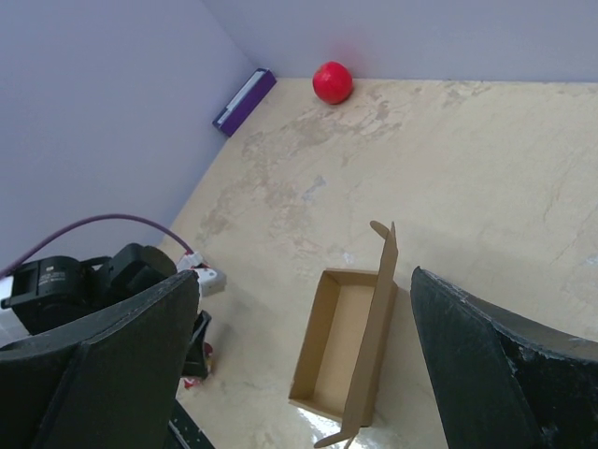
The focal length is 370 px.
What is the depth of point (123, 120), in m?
0.783
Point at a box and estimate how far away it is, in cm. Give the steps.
Position in the image: (337, 373)
Edge pixels: (307, 326), (385, 341)
Size in the image = sqrt((385 - 307)^2 + (341 - 326)^2) = 79 px
Actual size ≈ 10.5 cm
Distance = focal length * actual size / size in the image = 370 * 10.5 / 79 = 49.2 cm
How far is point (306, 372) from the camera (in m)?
0.486
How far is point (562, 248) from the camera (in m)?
0.421
